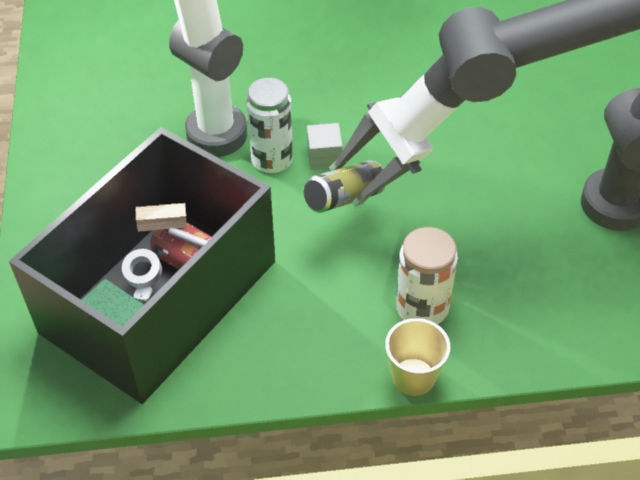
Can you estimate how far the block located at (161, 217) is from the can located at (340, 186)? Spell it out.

Twenty-six centimetres

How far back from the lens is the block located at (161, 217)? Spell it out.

One hundred forty-four centimetres

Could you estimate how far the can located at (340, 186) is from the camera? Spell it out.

One hundred forty-three centimetres

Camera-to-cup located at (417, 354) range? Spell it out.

One hundred forty centimetres

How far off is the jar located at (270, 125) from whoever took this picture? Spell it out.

One hundred fifty-five centimetres

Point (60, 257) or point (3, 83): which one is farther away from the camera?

Point (3, 83)

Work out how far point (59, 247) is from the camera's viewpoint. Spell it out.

One hundred thirty-eight centimetres

